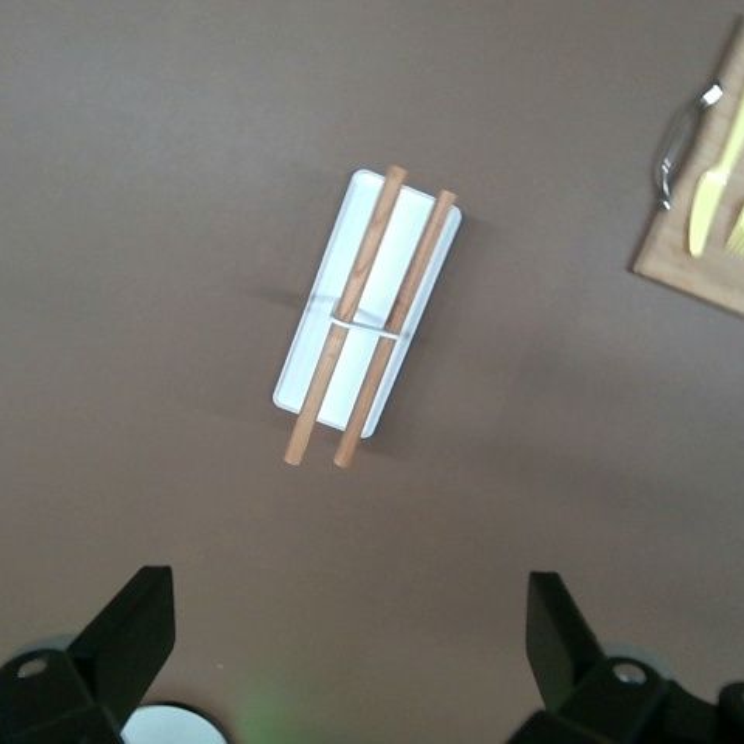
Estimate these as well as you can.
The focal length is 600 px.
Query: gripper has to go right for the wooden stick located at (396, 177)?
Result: yes
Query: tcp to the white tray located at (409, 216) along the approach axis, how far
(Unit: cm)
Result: 40.7 cm
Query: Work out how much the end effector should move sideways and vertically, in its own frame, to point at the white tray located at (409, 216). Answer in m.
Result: 0.029 m right / 0.177 m up
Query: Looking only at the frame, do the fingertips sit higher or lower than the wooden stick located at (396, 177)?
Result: lower
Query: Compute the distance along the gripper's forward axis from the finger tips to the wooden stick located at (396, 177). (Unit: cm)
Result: 28.7 cm
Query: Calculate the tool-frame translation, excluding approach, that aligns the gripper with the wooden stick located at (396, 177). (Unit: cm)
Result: 1.5 cm right / 18.3 cm up
